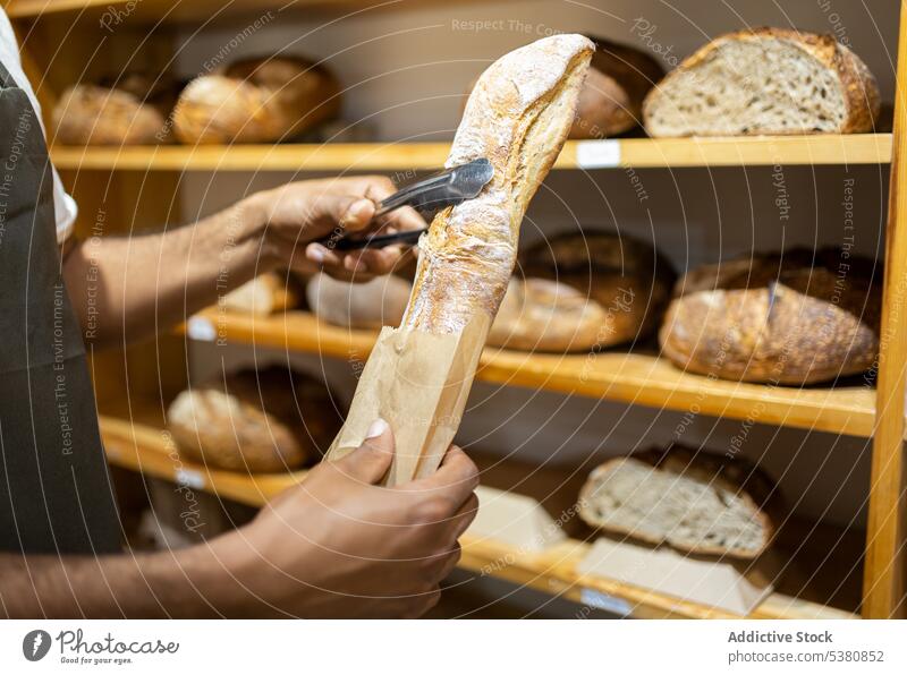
Q: Pick the farther one: the bakery display shelf near [437, 156] or the baguette near [520, 164].
(1) the bakery display shelf
(2) the baguette
A: (1)
Q: what is distance between the baguette near [520, 164] and the brown paper bag near [414, 395]
Roughly is fine.
A: 0.2 m.
Q: How far is the sliced bread loaf near [765, 87] from where the picture was taken?
(1) 1.3 m
(2) 0.8 m
A: (1)
Q: I'd like to know which is nearer the camera: the surface at [729, 521] or the brown paper bag.
(1) the brown paper bag
(2) the surface at [729, 521]
A: (1)
